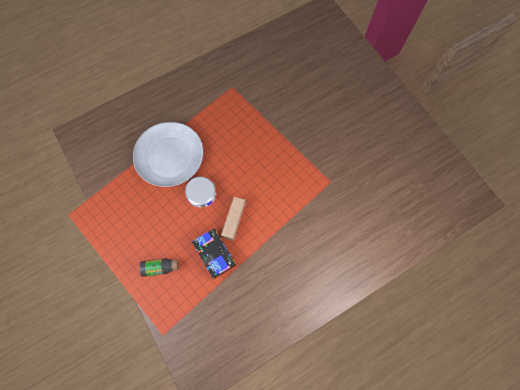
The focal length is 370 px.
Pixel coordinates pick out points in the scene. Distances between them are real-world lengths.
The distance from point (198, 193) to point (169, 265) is 21.2 cm.
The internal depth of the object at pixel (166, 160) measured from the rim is 2.4 cm.
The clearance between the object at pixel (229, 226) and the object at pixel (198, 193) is 5.5 cm.
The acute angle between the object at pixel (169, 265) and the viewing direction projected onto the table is 83°.
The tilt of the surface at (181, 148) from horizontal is 0°.
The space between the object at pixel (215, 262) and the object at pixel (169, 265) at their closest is 5.7 cm.
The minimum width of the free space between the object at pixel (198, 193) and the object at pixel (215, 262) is 7.6 cm.
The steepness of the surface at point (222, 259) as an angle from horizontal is 0°.
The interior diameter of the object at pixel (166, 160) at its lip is 20.3 cm.
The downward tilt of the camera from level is 73°.
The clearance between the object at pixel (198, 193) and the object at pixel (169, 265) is 15.7 cm.
